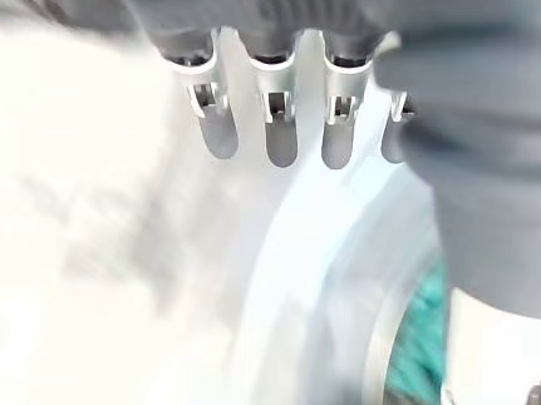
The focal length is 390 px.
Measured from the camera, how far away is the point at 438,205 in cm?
5.3

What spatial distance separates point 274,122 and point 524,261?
119 millimetres

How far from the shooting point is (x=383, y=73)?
1.93 inches

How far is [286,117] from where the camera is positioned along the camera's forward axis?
0.506 ft

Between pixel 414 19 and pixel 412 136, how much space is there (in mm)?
15

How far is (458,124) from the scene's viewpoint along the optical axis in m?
0.044

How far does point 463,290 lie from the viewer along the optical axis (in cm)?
5.7

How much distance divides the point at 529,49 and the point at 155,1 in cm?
5.1

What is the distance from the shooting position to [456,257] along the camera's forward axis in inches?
2.21

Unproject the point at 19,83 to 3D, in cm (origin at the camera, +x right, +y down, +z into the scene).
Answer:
(-15.2, -7.1, 27.8)

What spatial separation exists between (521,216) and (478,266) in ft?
0.041

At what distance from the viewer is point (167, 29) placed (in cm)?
6.9

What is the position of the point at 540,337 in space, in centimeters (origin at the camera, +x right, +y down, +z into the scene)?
(4.2, 2.1, 5.5)

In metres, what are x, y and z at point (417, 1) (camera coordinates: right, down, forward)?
(0.015, -0.020, 0.040)

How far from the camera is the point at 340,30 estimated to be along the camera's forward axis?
0.182 ft

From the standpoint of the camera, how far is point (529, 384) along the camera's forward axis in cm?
6.2
